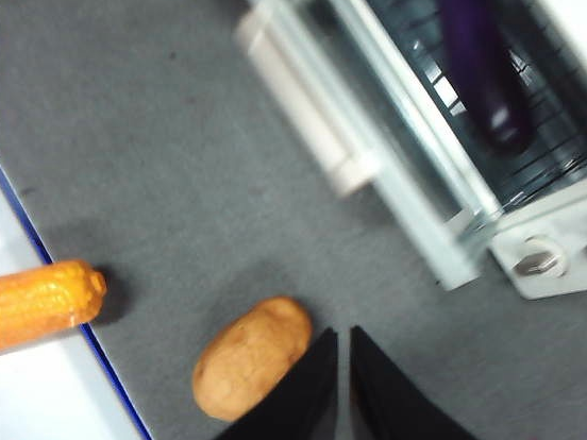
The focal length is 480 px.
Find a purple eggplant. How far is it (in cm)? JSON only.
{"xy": [476, 60], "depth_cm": 36.6}
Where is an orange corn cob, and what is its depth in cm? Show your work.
Position in the image: (46, 302)
Edge pixels: (37, 266), (54, 335)
Size in pixels = √((54 - 37)² + (335 - 266)²) = 71 px
Real size ≈ 4.3 cm
Distance = focal length × real size / size in pixels = 480 × 4.3 / 71 = 29.1 cm
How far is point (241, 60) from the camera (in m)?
0.426
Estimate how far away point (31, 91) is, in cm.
36.6
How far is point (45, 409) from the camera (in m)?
0.317
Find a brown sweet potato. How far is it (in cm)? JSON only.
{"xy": [253, 357], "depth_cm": 31.3}
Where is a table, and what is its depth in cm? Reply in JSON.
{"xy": [153, 133], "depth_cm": 38.6}
